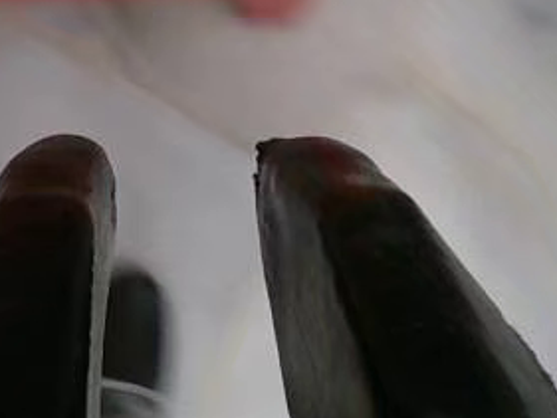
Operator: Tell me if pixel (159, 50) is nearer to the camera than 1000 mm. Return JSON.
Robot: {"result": true}
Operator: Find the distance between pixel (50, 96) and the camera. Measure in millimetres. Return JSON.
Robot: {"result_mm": 601}
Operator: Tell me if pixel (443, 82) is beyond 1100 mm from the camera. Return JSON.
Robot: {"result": false}
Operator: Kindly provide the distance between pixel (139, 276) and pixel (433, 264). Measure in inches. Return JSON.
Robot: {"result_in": 22.1}
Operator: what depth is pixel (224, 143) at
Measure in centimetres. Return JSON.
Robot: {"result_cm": 62.1}
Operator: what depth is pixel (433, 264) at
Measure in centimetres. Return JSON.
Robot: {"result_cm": 7.0}
